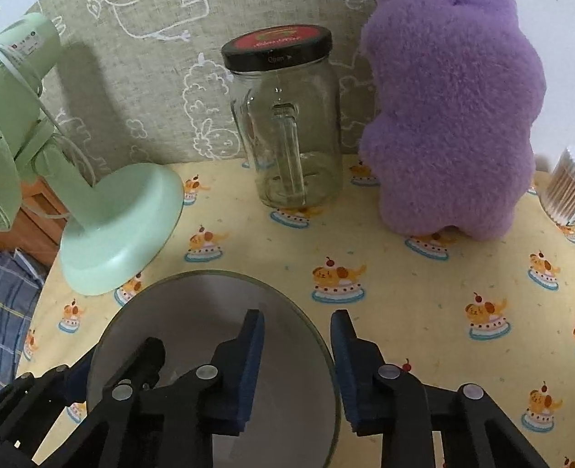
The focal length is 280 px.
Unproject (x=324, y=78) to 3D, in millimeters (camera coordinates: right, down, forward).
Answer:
(23, -98, 156)

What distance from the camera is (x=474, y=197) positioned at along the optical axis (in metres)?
0.155

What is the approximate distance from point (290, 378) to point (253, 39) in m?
0.199

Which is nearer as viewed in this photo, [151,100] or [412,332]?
[412,332]

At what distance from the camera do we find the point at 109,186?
283 mm

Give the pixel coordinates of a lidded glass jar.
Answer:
[289,127]

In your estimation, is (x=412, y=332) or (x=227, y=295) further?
(x=412, y=332)

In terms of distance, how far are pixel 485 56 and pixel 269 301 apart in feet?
0.604

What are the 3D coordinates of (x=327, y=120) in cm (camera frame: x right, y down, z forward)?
(2.6, -7.4, 17.3)

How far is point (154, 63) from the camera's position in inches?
8.64

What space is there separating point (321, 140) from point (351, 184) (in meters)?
0.082

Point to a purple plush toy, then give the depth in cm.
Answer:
[453,118], 13.6 cm

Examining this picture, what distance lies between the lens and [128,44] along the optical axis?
19.9 centimetres

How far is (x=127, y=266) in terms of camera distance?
22.6 centimetres

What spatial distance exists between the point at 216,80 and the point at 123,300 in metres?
0.220

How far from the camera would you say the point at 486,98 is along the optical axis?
0.120 metres

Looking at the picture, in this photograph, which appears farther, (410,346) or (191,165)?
(191,165)

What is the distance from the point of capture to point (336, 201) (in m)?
0.240

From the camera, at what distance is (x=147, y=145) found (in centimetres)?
30.6
